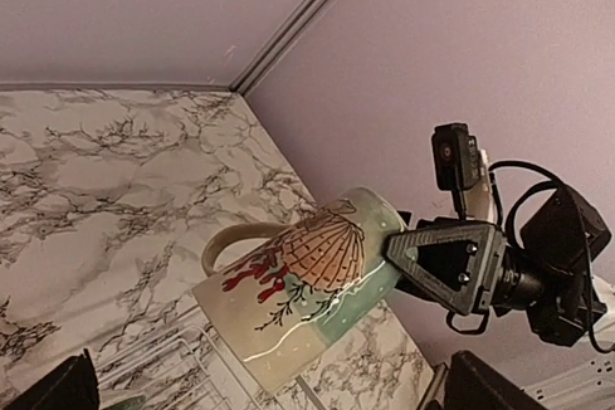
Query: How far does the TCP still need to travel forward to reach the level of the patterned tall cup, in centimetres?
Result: Along where the gripper points, the separation between its tips and the patterned tall cup is 12.7 cm.
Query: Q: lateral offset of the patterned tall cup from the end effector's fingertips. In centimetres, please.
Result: The lateral shift required before the jaws line up with the patterned tall cup is 1.7 cm right.
